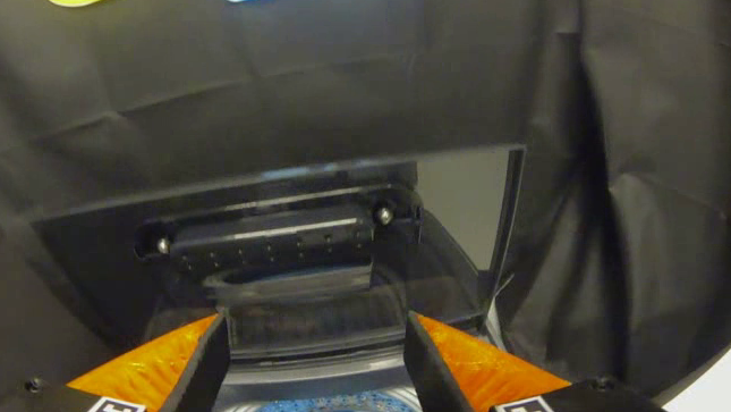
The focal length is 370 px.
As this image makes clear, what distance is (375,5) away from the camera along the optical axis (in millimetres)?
573

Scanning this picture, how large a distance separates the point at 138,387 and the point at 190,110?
65.6cm

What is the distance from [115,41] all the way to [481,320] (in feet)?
2.546

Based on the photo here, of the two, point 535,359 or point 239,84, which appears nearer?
point 239,84

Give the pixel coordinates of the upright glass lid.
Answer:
(292, 242)

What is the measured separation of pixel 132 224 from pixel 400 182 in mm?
180

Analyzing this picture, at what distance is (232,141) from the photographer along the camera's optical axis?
0.668 metres

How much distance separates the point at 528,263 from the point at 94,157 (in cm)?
123.4

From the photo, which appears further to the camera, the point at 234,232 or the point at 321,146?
the point at 321,146

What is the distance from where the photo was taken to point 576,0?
0.574m

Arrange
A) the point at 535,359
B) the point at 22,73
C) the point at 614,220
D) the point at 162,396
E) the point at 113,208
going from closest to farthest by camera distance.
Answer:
the point at 162,396 → the point at 113,208 → the point at 22,73 → the point at 614,220 → the point at 535,359

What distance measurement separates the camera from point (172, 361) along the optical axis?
0.102 m

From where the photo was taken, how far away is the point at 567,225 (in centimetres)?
94.1

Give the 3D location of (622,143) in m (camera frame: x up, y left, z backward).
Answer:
(0.129, -0.558, -0.625)

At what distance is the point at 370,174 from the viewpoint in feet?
0.710

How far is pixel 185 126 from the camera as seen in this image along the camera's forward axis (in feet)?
2.062

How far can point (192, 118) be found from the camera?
0.624 m

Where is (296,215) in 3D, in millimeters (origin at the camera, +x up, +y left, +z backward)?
(-7, 41, -218)
